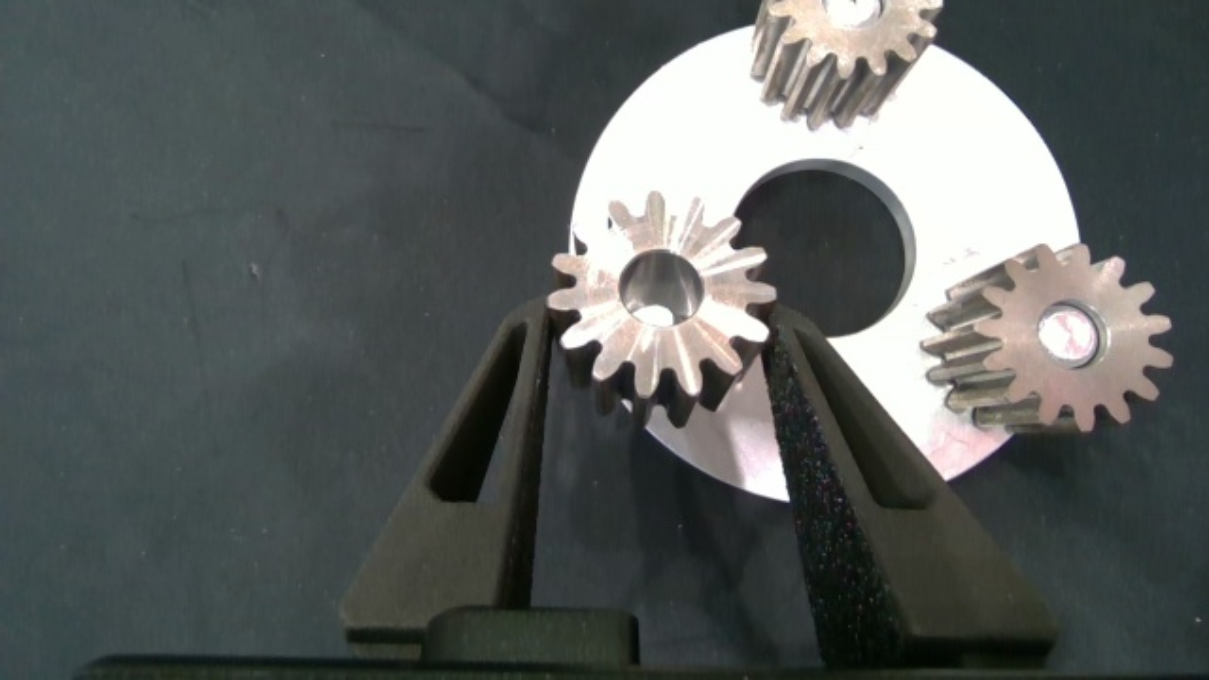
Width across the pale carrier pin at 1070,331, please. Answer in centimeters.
About 1.3cm, judging by the image.

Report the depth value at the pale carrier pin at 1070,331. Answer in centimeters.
Estimated at 13.5cm.

